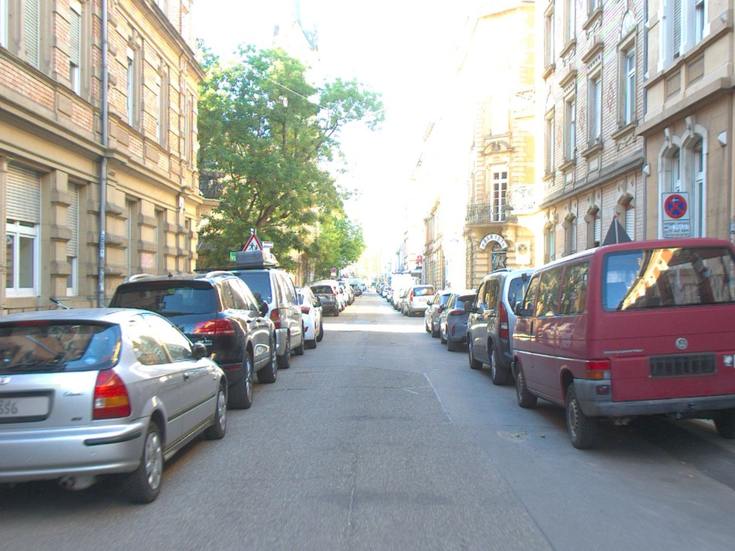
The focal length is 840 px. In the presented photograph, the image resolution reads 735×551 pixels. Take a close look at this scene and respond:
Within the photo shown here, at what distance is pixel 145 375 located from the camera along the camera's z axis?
20.0 ft

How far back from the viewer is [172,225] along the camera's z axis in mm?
25289

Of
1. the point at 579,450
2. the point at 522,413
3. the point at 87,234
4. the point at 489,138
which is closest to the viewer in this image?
the point at 579,450

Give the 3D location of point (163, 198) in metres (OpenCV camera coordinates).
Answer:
(-5.81, -2.09, 24.30)

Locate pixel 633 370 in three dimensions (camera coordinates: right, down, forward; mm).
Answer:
(2458, 835, 7698)

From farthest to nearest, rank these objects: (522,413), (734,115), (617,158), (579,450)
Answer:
(617,158), (734,115), (522,413), (579,450)

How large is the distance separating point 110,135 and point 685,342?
1480 centimetres

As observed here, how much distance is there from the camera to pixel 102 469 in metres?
5.58

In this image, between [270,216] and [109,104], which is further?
[270,216]

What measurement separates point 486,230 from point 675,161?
28485 mm

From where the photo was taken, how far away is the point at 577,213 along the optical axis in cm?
2417

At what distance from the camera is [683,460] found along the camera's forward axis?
7833 mm

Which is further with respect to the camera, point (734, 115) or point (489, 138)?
point (489, 138)

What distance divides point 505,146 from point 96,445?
40146 mm

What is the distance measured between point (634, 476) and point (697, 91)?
9547mm

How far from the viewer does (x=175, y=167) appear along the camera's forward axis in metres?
25.3

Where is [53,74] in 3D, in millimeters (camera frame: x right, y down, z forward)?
(-5986, -3656, 16352)

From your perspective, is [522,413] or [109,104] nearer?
[522,413]

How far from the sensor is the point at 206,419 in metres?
7.88

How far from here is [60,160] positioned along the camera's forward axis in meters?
16.6

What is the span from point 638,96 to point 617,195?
2.55 metres

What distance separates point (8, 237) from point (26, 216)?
126 centimetres

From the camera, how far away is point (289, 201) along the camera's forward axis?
42.2 metres
